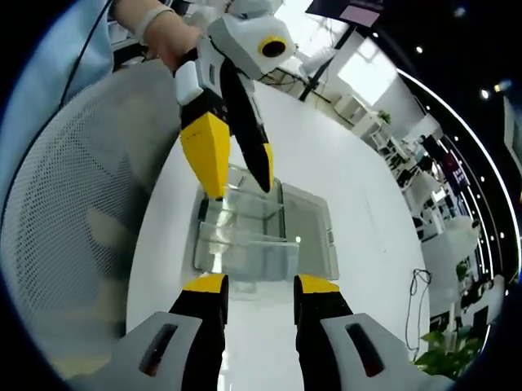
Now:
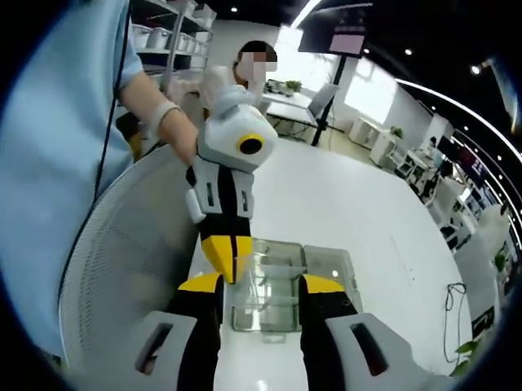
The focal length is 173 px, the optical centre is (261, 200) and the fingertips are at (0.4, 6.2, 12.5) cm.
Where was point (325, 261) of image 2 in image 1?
[302, 205]
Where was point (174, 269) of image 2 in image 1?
[133, 205]
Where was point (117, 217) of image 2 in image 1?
[81, 127]
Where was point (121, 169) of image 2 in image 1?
[97, 78]
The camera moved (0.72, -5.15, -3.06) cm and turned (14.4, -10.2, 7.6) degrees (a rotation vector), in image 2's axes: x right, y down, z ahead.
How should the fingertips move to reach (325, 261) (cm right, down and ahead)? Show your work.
Match in image 1: (302, 205)
Lens distortion: too large to triangulate
Depth ≈ 31.4 cm
Right of the camera ≈ 12.7 cm
Down from the camera ≈ 12.1 cm
Offset = (right, down, depth) − fingertips = (12.7, 12.1, 31.4) − (0.4, 6.2, 12.5) = (12.3, 5.9, 18.9) cm
If I closed now, would that point be between the fingertips? no
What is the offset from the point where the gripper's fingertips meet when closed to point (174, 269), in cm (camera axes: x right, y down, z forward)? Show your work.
Match in image 1: (133, 205)
Lens distortion: too large to triangulate
Depth ≈ 27.2 cm
Right of the camera ≈ -15.9 cm
Down from the camera ≈ 12.7 cm
Offset = (right, down, depth) − fingertips = (-15.9, 12.7, 27.2) − (0.4, 6.2, 12.5) = (-16.3, 6.5, 14.7) cm
If I closed now, would that point be between the fingertips? no
